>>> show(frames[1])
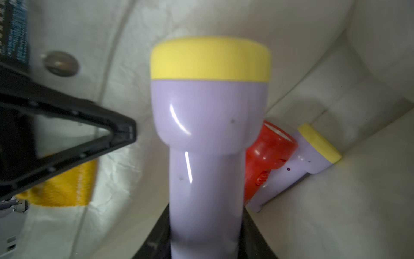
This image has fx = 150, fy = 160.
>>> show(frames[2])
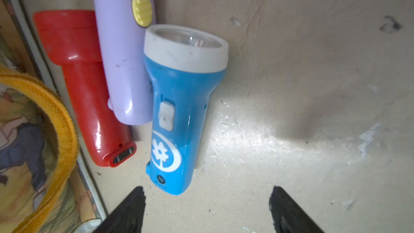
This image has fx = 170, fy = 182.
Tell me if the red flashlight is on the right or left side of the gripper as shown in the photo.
Left
